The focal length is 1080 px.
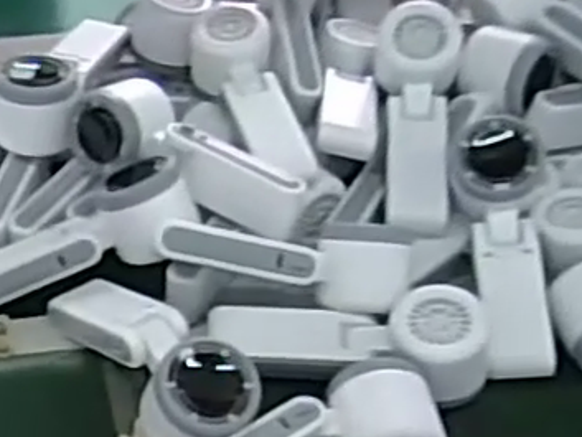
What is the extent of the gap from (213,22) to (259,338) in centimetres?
25.5

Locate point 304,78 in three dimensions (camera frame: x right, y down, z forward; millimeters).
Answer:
(8, -98, 772)

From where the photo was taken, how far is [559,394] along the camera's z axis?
681 mm

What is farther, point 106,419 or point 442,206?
point 442,206

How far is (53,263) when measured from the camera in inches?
26.20

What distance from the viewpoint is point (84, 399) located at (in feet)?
2.074

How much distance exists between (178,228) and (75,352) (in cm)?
10.9

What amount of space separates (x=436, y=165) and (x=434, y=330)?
0.139m

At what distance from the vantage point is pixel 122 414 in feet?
2.046

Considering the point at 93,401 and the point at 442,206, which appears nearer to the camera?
the point at 93,401

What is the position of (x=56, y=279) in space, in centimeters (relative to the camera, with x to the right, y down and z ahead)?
(-14.7, 3.8, 66.6)

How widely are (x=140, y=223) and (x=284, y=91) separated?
15.8cm

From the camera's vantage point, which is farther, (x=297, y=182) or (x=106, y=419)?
(x=297, y=182)

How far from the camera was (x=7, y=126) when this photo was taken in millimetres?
730

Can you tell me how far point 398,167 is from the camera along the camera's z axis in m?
0.742

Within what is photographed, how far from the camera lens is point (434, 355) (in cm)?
63.3

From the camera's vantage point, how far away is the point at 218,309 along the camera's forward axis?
686mm

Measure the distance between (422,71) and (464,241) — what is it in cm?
11.8

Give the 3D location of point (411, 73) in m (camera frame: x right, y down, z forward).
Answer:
(0.079, -0.097, 0.753)

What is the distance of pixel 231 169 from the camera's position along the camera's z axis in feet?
2.278

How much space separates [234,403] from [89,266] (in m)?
0.158
